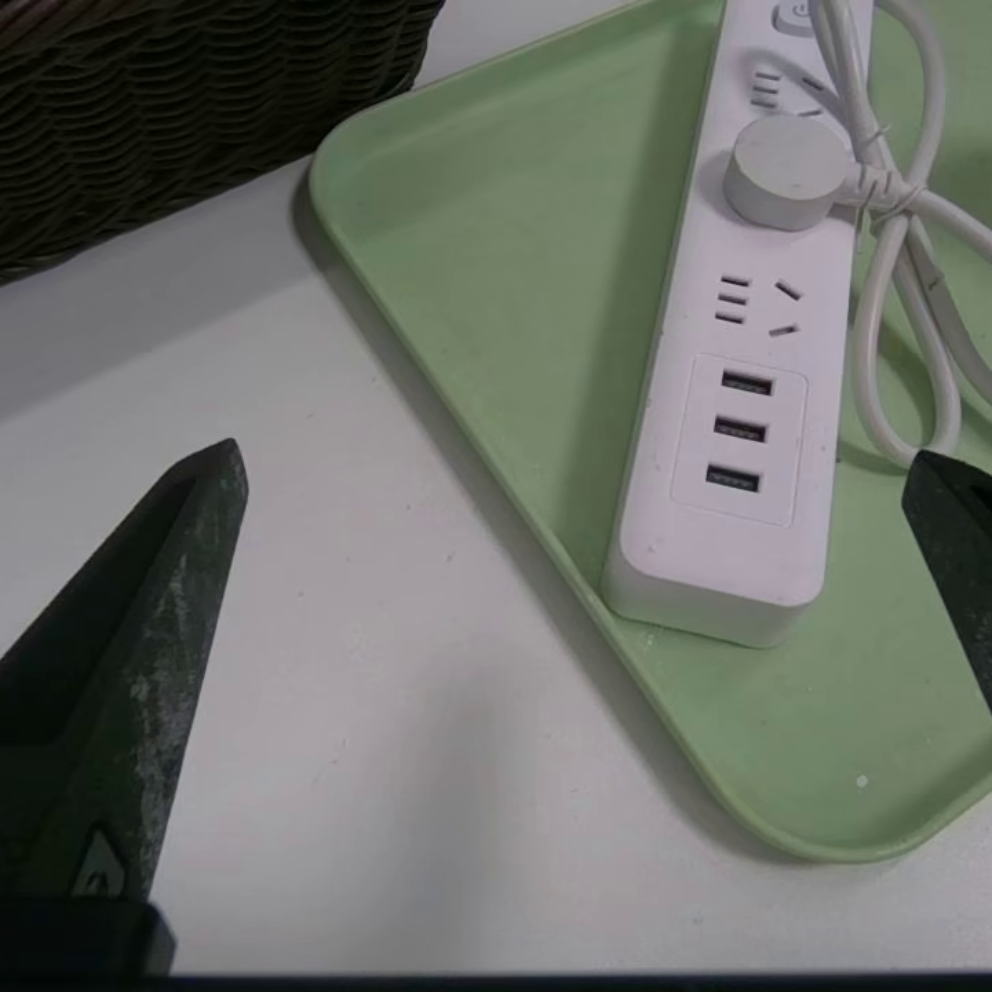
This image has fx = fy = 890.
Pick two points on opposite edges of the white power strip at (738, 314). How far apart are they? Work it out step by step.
Actual size ≈ 4.7 cm
Edge pixels: (666, 299), (846, 337)
Size in pixels = √((846 - 666)² + (337 - 299)²) = 184 px
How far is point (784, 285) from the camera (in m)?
0.236
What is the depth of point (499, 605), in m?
0.231
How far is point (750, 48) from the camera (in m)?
0.278
